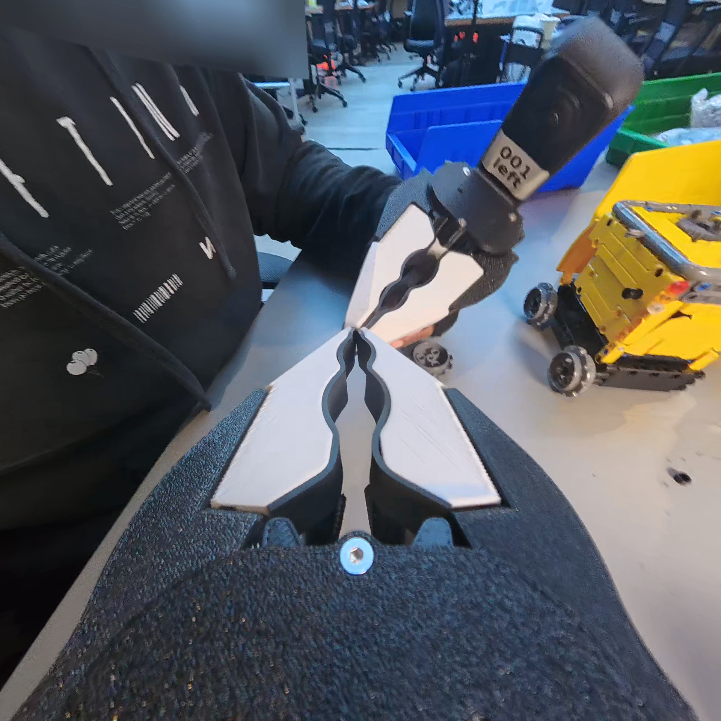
[request] delta depth point column 41, row 525 vs point column 192, row 452? Use a full sentence.
[reply] The camera's distance to point column 41, row 525 is greater than its distance to point column 192, row 452 by 12.0 cm.
[request] delta depth point column 493, row 85 vs point column 107, row 223? Use a full sentence.
[reply] The camera's distance to point column 493, row 85 is greater than its distance to point column 107, row 223 by 33.7 cm.
[request] delta depth point column 270, row 97 vs point column 7, row 563? Use a full sentence.
[reply] The camera's distance to point column 270, row 97 is greater than its distance to point column 7, row 563 by 15.5 cm.
